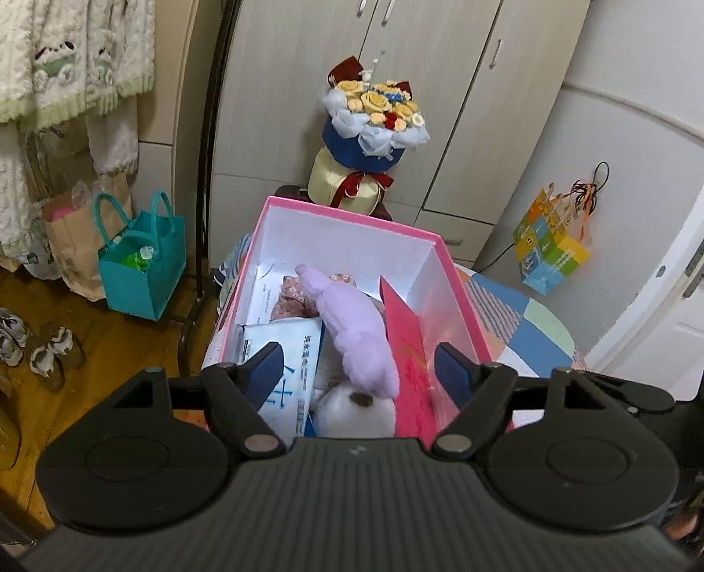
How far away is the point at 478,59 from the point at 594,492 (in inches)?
41.80

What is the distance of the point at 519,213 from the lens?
1115 mm

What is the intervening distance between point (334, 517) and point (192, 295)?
1236 millimetres

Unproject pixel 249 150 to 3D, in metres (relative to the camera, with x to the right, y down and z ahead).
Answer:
(-0.312, -0.354, 0.884)

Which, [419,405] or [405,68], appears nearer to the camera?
[419,405]

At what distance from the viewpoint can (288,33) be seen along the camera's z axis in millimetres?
685

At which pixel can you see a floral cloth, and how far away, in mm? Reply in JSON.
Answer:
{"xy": [291, 299], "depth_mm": 343}

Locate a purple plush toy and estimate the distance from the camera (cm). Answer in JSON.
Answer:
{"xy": [352, 335], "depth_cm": 23.0}

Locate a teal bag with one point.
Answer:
(141, 264)

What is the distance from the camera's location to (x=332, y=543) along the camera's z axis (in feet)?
0.119

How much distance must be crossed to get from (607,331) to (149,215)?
136.8 cm

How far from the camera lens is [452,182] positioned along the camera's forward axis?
106.5 cm

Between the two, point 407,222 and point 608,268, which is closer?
point 608,268

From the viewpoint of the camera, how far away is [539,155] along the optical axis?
102.0cm

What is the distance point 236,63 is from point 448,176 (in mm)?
753

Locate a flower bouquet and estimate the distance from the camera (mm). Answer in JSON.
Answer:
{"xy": [374, 128], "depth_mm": 637}

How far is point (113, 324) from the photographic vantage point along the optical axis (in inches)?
36.64

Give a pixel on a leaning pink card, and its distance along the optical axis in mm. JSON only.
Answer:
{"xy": [405, 326], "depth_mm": 338}

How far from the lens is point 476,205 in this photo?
1141 mm

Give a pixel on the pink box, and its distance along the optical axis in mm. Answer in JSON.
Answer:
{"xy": [352, 218], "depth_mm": 356}

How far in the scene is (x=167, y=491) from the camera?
0.135 ft

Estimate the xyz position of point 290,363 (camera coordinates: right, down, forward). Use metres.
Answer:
(-0.051, 0.072, 0.248)

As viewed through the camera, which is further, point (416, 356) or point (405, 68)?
point (405, 68)
